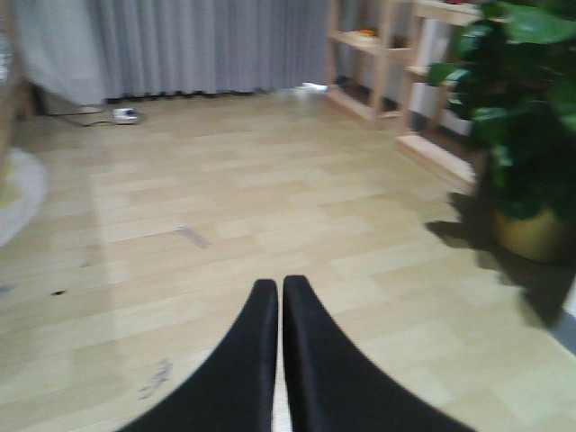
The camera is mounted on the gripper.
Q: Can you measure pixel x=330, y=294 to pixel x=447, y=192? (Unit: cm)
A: 99.3 cm.
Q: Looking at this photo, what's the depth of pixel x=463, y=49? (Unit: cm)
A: 160.5 cm.
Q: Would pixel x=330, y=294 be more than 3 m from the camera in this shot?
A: No.
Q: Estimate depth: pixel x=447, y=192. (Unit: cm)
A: 215.6 cm.
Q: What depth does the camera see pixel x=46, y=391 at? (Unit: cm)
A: 110.7 cm.
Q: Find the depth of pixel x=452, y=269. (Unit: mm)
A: 1639 mm.
